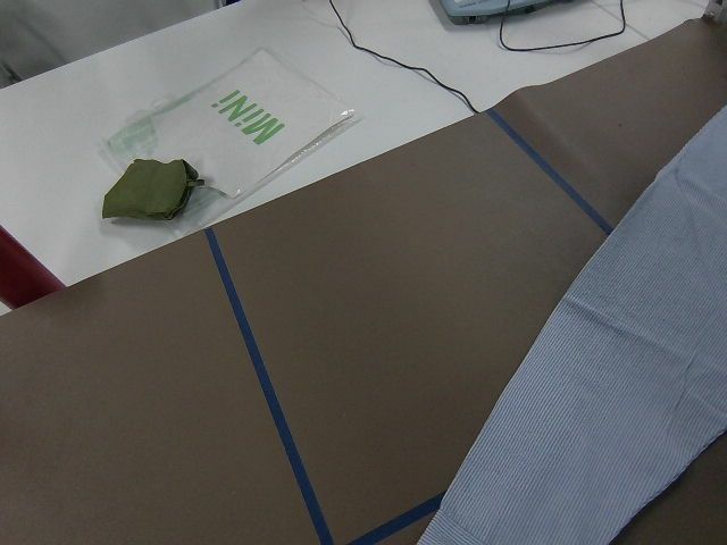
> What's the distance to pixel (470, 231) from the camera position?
Roughly 23.6 inches.
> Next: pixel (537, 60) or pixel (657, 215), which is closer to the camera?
Pixel (657, 215) sits closer.
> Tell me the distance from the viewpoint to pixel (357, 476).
Roughly 18.3 inches from the viewpoint.
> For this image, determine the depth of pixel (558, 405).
Depth: 18.8 inches.
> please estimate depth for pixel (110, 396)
The depth is 21.1 inches.
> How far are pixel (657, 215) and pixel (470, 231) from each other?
About 8.0 inches apart.
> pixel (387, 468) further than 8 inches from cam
Yes.
